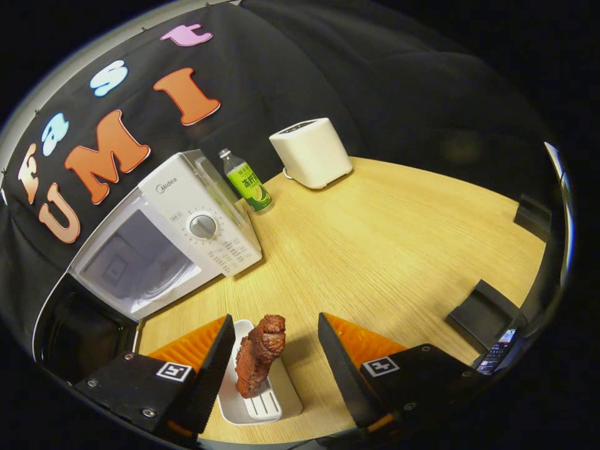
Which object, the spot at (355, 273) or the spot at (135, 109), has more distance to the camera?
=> The spot at (135, 109).
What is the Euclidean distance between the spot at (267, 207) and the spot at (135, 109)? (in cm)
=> About 67.2 centimetres.
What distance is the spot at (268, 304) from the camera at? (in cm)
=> About 26.6 centimetres.
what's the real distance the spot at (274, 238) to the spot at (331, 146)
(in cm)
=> About 27.0 centimetres.
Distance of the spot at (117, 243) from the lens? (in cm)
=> About 25.4 centimetres.
